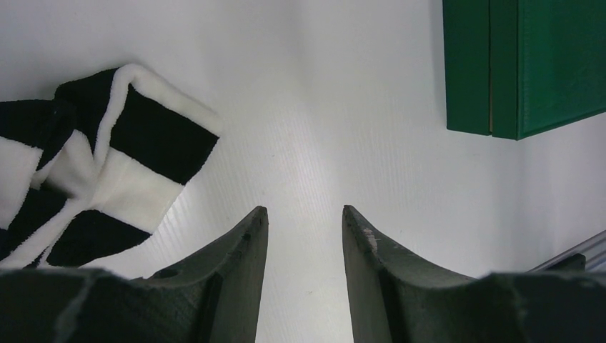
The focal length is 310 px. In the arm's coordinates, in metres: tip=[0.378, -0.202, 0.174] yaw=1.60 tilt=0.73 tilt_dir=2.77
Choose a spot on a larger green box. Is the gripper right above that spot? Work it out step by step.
Larger green box: at (524, 46)
Going straight down, the gripper lands at: (249, 157)
Gap right in the picture ≈ 0.236 m
Gap up in the picture ≈ 0.101 m
Picture right, in the arm's axes = (cos(yaw), sin(yaw)) = (cos(1.60), sin(1.60)) = (-0.029, 1.000)
Picture up, in the arm's axes = (-sin(yaw), cos(yaw)) = (-1.000, -0.029)
Move = gap right × picture right + gap up × picture up = 0.236 × (-0.029, 1.000) + 0.101 × (-1.000, -0.029) = (-0.108, 0.233) m
Target = tip + move = (0.378, -0.202) + (-0.108, 0.233) = (0.270, 0.031) m
Length of the move = √((-0.108)² + 0.233²) = 0.257 m
Lined up (within 0.02 m)? 0.257 ≥ 0.02, so no
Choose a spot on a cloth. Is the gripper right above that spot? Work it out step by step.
Cloth: at (106, 146)
Going straight down, the gripper lands at: (249, 157)
Gap right in the picture ≈ -0.115 m
Gap up in the picture ≈ 0.018 m
Picture right, in the arm's axes = (cos(yaw), sin(yaw)) = (cos(1.60), sin(1.60)) = (-0.029, 1.000)
Picture up, in the arm's axes = (-sin(yaw), cos(yaw)) = (-1.000, -0.029)
Move = gap right × picture right + gap up × picture up = -0.115 × (-0.029, 1.000) + 0.018 × (-1.000, -0.029) = (-0.015, -0.116) m
Target = tip + move = (0.378, -0.202) + (-0.015, -0.116) = (0.363, -0.318) m
Length of the move = √((-0.015)² + (-0.116)²) = 0.117 m
Lined up (within 0.02 m)? 0.117 ≥ 0.02, so no
